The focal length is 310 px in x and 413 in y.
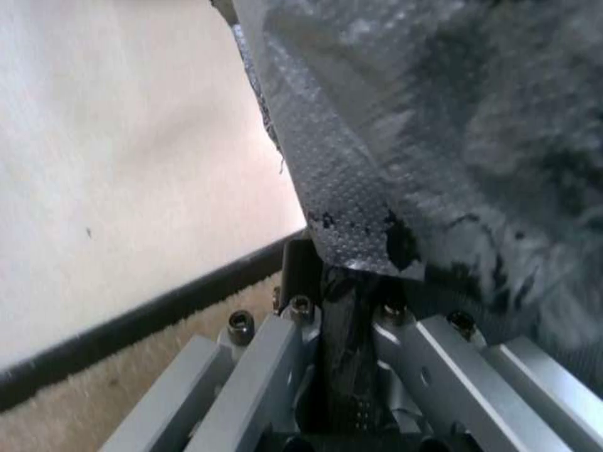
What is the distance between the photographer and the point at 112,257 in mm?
341

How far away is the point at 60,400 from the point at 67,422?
25 mm

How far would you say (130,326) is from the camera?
1.365 ft

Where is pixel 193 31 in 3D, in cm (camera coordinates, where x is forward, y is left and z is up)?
(26.4, 9.4, 12.8)

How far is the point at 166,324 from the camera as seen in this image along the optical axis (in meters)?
0.450

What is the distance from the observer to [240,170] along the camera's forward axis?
37.9 centimetres

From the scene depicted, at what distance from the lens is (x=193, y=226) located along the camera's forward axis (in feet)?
1.265

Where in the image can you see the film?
(402, 150)

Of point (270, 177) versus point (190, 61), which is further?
point (270, 177)

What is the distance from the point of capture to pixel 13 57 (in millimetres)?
205

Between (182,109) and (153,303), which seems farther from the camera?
(153,303)

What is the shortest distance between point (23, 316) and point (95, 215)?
0.118m

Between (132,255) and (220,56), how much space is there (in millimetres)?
201

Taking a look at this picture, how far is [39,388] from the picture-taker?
0.370 meters

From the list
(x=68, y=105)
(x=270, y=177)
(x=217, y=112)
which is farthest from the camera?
(x=270, y=177)

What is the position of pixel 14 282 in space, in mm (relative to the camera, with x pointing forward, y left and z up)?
(291, 277, -40)

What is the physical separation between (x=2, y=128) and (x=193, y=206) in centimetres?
17.5

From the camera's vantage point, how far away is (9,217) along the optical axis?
257 millimetres
